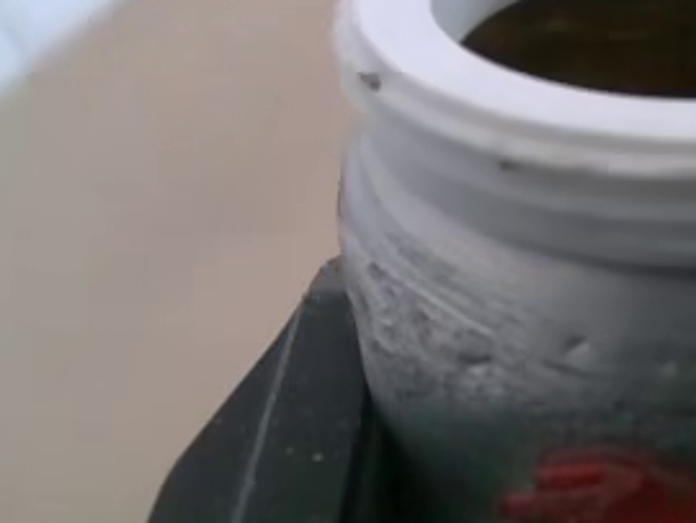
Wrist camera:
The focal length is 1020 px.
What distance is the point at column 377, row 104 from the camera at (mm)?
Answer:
Looks like 56 millimeters.
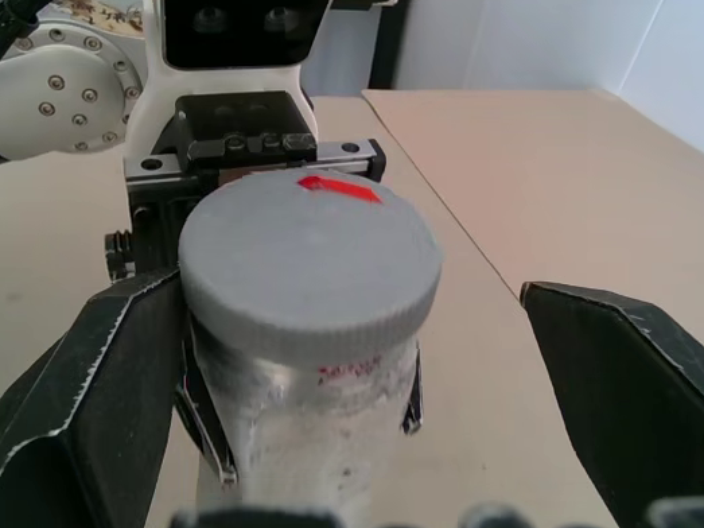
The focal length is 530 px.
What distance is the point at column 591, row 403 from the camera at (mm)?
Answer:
Looks like 83 millimeters.
